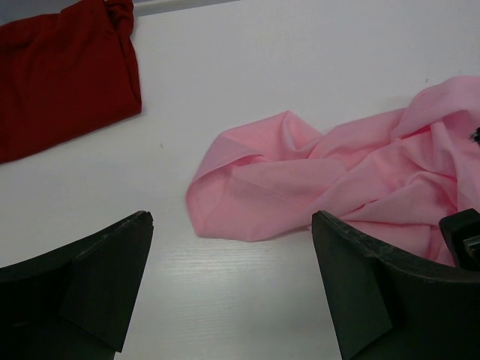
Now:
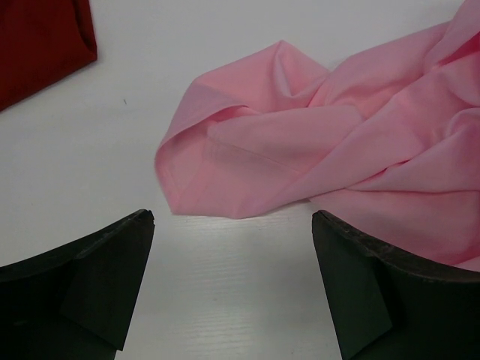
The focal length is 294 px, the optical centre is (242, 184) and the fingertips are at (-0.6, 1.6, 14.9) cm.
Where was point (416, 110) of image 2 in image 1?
[385, 166]
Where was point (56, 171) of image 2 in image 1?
[98, 198]
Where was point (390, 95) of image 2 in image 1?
[366, 154]
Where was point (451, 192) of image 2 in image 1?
[410, 225]
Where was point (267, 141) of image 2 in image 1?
[277, 182]
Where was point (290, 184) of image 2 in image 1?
[294, 214]
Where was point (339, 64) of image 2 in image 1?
[329, 130]
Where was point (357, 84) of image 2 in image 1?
[342, 145]
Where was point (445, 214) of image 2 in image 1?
[407, 240]
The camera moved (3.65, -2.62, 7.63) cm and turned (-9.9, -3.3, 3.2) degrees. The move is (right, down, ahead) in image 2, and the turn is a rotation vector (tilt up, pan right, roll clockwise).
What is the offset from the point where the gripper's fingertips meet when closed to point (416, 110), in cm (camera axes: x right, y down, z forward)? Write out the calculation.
In image 1: (385, 166)
Lens distortion: small
Without the rotation = (385, 166) rotated by (9.9, 3.3, -3.2) degrees = (408, 104)
Shift in x = 408 - 416 = -8 px, too small to triangulate
Depth by eye ≈ 23.4 cm
Right of the camera ≈ 14.0 cm
Down from the camera ≈ -5.9 cm
Offset = (right, down, depth) - fingertips = (14.0, -5.9, 23.4) - (-0.6, 1.6, 14.9) = (14.6, -7.5, 8.5) cm
Is that point where the fingertips would close? no
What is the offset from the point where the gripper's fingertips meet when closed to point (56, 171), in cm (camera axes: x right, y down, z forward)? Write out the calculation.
In image 1: (98, 198)
Lens distortion: small
Without the rotation = (98, 198) rotated by (9.9, 3.3, -3.2) degrees = (117, 155)
Shift in x = 117 - 56 = 61 px
Pixels from centre = 117 - 242 = -125 px
Depth = (focal length * move right - pixels from centre * move ahead) / shift = (294 * 3.65 - (-125) * 7.63) / 61 = (1073.1 - (-953.75)) / 61 = 2026.85 / 61 = 33.2 cm
Right of the camera ≈ -21.2 cm
Down from the camera ≈ -1.5 cm
Offset = (right, down, depth) - fingertips = (-21.2, -1.5, 33.2) - (-0.6, 1.6, 14.9) = (-20.6, -3.1, 18.3) cm
Is that point where the fingertips would close? no
